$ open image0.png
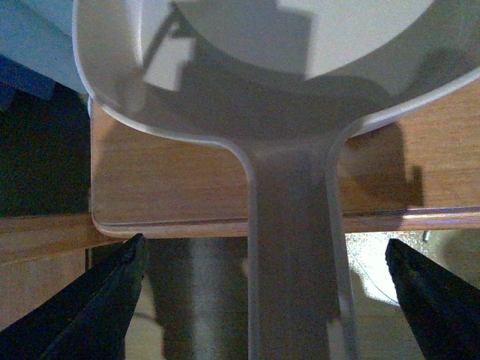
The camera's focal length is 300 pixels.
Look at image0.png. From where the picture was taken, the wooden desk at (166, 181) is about 20 cm away.
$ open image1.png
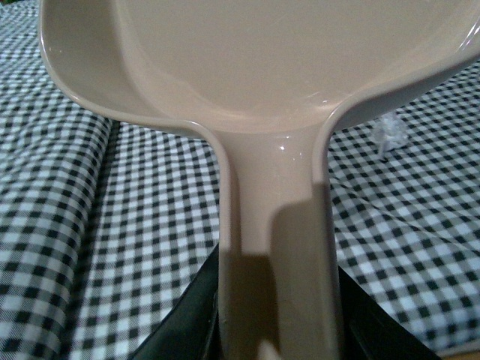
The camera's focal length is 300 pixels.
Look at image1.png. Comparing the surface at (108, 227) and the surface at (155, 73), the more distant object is the surface at (108, 227).
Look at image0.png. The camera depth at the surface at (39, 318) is 6 cm.
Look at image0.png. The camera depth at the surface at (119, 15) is 19 cm.
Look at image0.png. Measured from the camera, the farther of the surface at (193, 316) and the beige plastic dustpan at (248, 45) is the surface at (193, 316).
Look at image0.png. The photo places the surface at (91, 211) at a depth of 21 cm.
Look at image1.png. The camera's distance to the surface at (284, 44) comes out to 15 cm.
